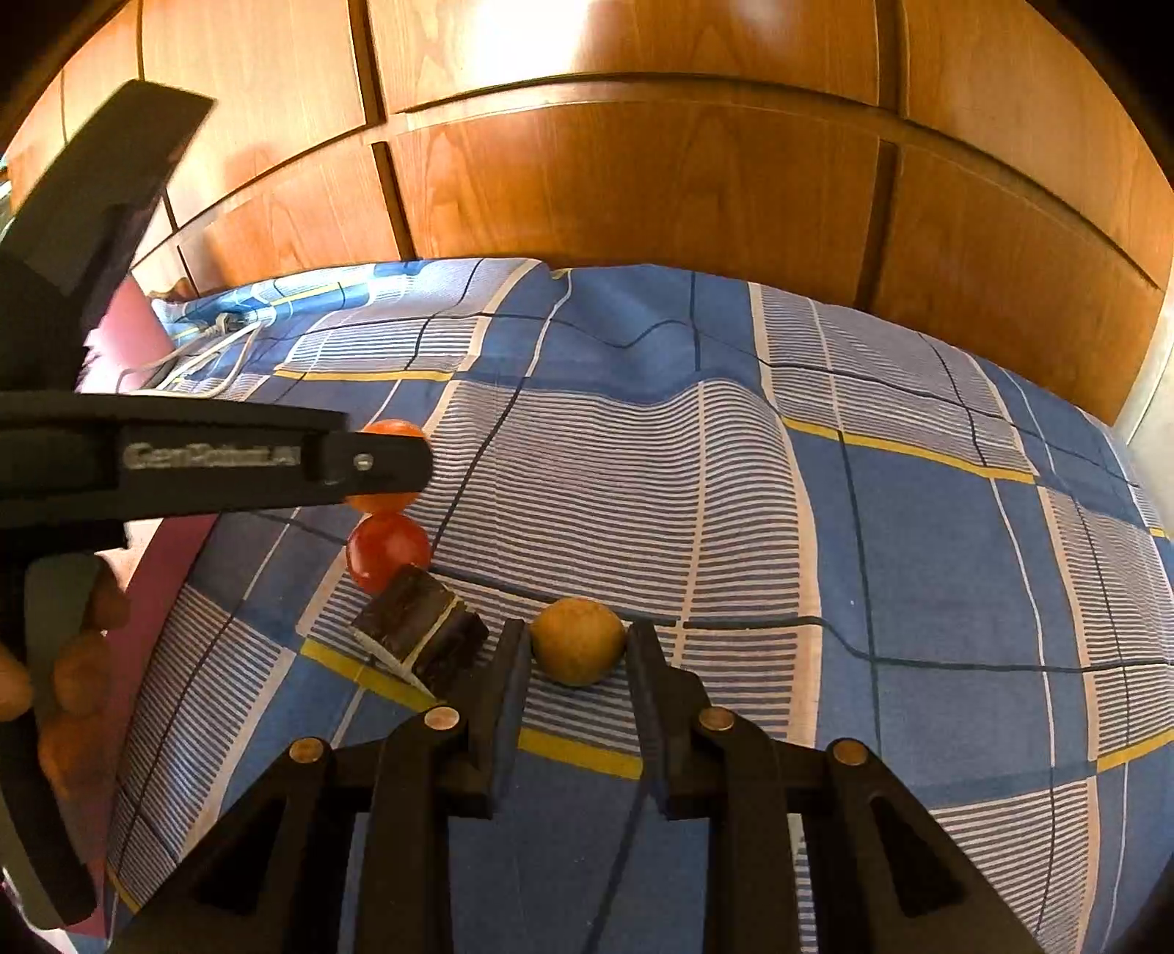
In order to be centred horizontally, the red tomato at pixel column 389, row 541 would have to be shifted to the right.
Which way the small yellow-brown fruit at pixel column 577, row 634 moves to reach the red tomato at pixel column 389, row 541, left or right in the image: left.
